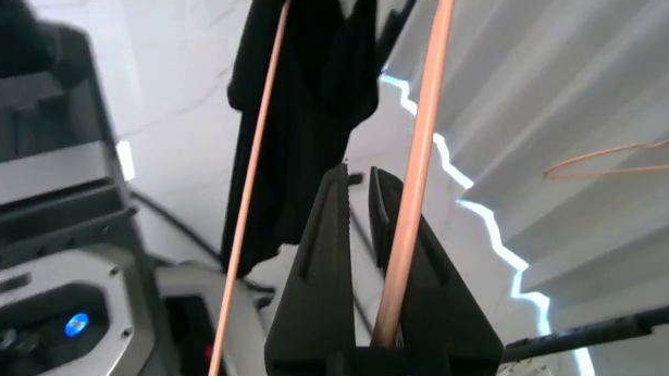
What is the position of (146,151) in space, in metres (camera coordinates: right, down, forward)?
(-0.672, -0.130, 1.249)

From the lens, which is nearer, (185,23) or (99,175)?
(99,175)

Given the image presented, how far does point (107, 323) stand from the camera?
0.325 metres

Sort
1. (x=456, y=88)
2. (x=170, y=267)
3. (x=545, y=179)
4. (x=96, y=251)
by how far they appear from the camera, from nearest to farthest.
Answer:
(x=96, y=251)
(x=170, y=267)
(x=545, y=179)
(x=456, y=88)

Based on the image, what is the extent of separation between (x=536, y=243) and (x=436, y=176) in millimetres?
465

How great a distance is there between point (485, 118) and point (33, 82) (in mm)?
1358

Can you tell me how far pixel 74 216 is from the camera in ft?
1.225

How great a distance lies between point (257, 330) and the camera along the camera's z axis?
0.824 metres

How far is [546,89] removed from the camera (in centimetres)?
114.2

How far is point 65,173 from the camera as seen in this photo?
371 millimetres

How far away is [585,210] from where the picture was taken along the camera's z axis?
1110mm

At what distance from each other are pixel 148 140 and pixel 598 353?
1.717 meters

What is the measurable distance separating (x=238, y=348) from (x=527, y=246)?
1086 millimetres

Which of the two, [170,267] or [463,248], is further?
[463,248]

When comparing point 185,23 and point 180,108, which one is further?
point 185,23

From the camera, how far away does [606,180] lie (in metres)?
1.038

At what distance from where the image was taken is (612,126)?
992 mm

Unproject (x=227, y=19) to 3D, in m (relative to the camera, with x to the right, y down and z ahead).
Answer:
(-0.528, -0.839, 1.739)

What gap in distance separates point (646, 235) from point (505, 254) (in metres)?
0.481

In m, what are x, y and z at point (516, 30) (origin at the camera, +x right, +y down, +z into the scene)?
(0.615, -0.532, 1.192)

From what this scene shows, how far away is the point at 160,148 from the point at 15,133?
3.052ft

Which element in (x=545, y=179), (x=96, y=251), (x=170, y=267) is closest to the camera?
(x=96, y=251)

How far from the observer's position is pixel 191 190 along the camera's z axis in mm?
1220
